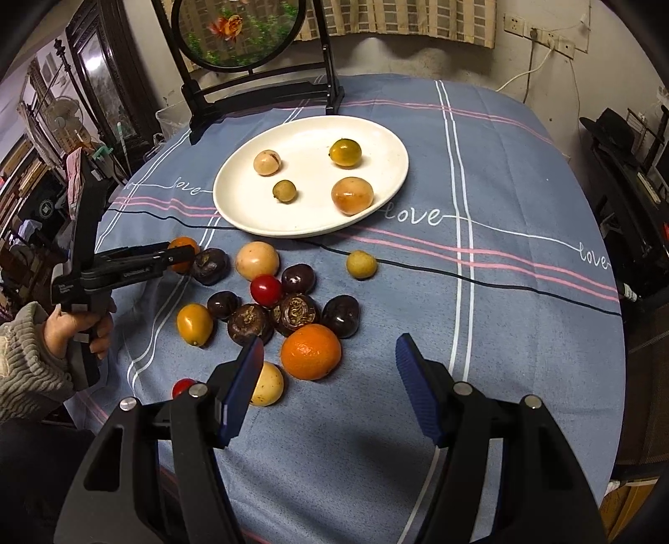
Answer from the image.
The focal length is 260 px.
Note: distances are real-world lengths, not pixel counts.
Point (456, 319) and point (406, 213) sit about 5.2 in from each other.
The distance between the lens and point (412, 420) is 6.6 in.
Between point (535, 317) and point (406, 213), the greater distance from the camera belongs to point (406, 213).
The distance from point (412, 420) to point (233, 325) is 6.8 in.
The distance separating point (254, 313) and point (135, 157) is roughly 72.6 in.
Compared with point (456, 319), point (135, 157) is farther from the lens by 41.4 in.
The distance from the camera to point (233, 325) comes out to 8.5 in.
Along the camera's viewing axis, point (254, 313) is 8.8 in out.
